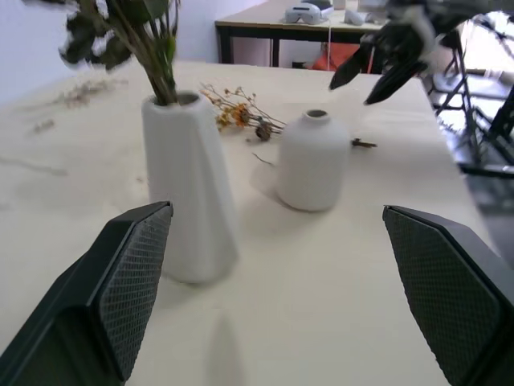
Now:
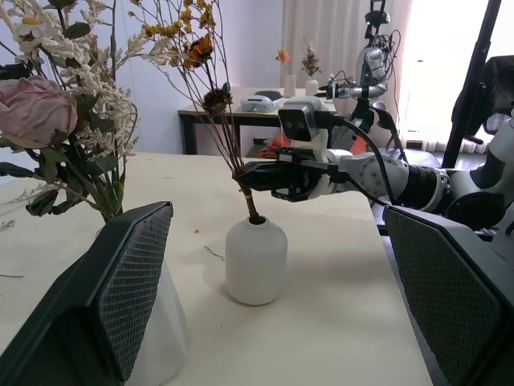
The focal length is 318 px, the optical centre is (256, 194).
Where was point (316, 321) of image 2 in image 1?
[376, 231]
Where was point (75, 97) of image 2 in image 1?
out of view
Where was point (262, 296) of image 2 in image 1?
[317, 201]
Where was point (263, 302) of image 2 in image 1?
[317, 208]
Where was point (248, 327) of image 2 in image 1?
[301, 232]
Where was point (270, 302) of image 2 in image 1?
[324, 210]
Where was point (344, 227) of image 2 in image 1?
[405, 142]
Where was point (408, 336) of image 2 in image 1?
hidden
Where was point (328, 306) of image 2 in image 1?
hidden
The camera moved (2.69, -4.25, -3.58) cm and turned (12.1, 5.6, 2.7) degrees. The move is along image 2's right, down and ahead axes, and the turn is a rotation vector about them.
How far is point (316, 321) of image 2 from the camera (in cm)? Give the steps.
In image 1: (376, 231)
Lens distortion: small
Corrected for the turn = (376, 231) rotated by (-12.1, -5.6, -2.7) degrees = (349, 294)
Parallax in x = 349 - 316 = 33 px
Pixels from centre = 349 - 256 = 93 px
Depth = (focal length * move right - pixels from centre * move ahead) / parallax = (318 * 2.69 - 93 * (-3.58)) / 33 = (855.42 - (-332.94)) / 33 = 1188.36 / 33 = 36.0 cm
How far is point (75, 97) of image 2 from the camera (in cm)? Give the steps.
In image 1: out of view, so can't triangulate
Depth ~ 19.4 cm
